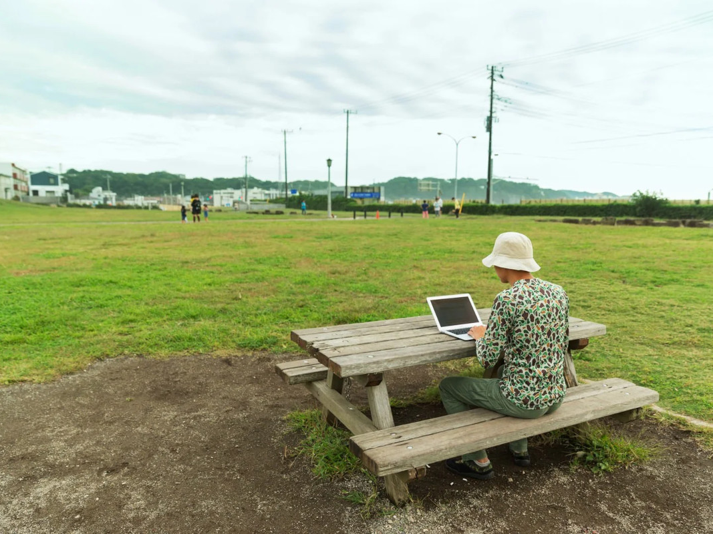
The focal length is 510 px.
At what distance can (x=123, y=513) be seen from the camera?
2733mm

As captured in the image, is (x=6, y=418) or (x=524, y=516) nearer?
(x=524, y=516)

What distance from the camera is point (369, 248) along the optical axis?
47.4 ft

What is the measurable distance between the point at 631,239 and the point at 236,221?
19799mm

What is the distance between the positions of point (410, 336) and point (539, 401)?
0.93 m

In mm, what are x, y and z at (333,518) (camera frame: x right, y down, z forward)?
(-122, 1325, 2679)

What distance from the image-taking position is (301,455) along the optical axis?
3.37 metres

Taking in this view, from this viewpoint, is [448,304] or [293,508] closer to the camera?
[293,508]

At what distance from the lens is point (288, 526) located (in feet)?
8.61

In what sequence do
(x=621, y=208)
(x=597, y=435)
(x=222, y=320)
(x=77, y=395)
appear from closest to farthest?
(x=597, y=435) < (x=77, y=395) < (x=222, y=320) < (x=621, y=208)

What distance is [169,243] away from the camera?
15.5 m

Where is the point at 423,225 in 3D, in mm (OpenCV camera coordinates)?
(3299, -2022, 25035)

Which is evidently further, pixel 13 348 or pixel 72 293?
pixel 72 293

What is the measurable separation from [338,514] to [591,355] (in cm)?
358

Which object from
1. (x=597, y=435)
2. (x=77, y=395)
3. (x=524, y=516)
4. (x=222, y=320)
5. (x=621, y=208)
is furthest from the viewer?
(x=621, y=208)

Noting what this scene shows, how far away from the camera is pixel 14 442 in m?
3.50

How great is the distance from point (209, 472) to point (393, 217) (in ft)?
123

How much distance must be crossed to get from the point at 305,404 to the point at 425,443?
1799 millimetres

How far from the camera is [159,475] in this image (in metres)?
3.11

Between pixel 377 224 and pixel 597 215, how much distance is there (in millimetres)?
23859

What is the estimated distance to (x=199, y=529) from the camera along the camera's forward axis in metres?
2.61

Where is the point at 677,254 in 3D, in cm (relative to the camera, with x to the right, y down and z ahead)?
(801, -31, 1257)

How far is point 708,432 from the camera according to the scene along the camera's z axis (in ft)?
11.5
